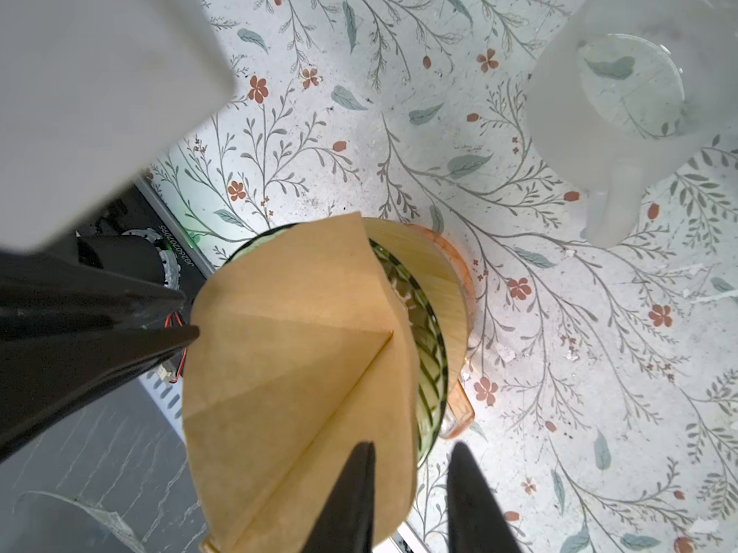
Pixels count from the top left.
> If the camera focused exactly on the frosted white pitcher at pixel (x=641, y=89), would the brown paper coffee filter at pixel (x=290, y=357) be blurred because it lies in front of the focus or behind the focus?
in front of the focus
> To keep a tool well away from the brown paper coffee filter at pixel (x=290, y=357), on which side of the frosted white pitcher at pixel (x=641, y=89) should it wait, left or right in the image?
right
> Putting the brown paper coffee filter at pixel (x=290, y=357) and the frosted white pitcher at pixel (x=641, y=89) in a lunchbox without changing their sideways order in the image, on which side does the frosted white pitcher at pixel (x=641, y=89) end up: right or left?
right
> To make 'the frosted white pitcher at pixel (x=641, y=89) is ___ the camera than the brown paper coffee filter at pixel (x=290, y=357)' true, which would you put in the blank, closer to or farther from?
farther from
